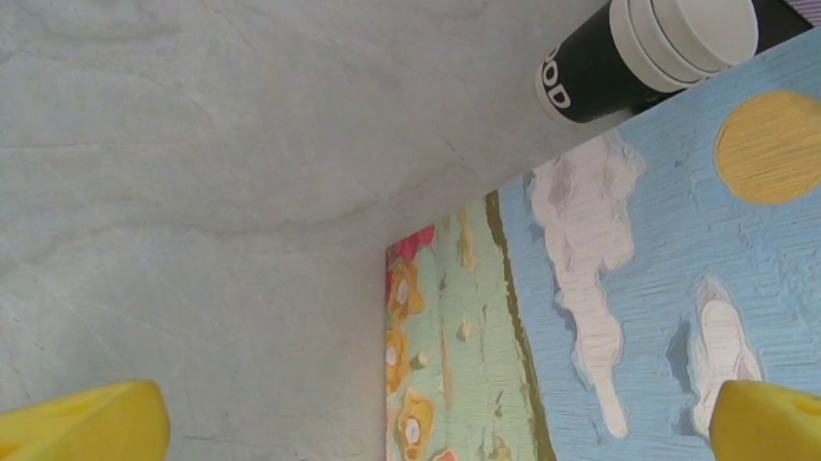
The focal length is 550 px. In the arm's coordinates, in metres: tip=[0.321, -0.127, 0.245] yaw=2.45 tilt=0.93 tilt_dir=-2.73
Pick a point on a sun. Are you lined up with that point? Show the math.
Sun: at (780, 141)
Going straight down, the gripper lands at: (209, 402)
Gap right in the picture ~ 0.096 m
Gap up in the picture ~ 0.066 m
Picture right, in the arm's axes = (cos(yaw), sin(yaw)) = (cos(2.45), sin(2.45)) = (-0.770, 0.638)
Picture up, in the arm's axes = (-sin(yaw), cos(yaw)) = (-0.638, -0.770)
Move = gap right * picture right + gap up * picture up = 0.096 * (-0.770, 0.638) + 0.066 * (-0.638, -0.770) = (-0.116, 0.010) m
Target = tip + move = (0.321, -0.127) + (-0.116, 0.010) = (0.205, -0.117) m
Distance to move = sqrt((-0.116)**2 + 0.010**2) = 0.116 m
Lined up (within 0.02 m)? 0.116 >= 0.02, so no
